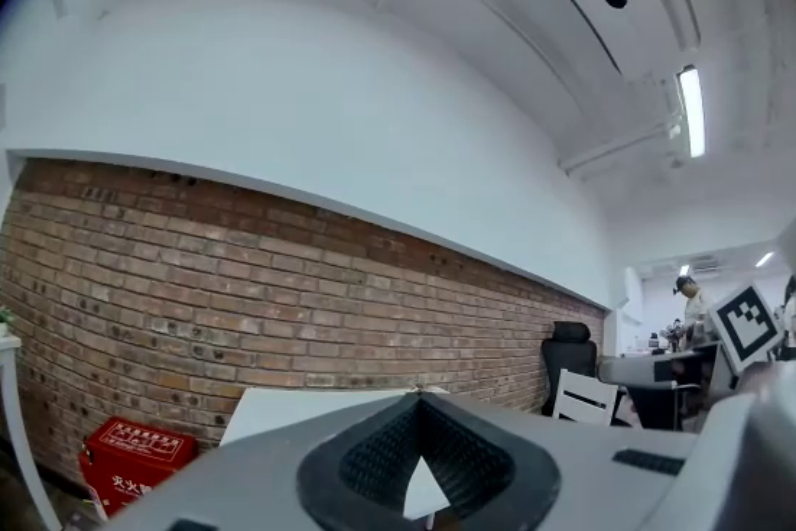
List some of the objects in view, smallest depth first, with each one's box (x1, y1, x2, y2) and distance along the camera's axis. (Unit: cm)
white side table: [220, 388, 449, 530], 47.7 cm
white chair: [553, 369, 618, 425], 88.7 cm
black office chair: [542, 321, 597, 417], 143.0 cm

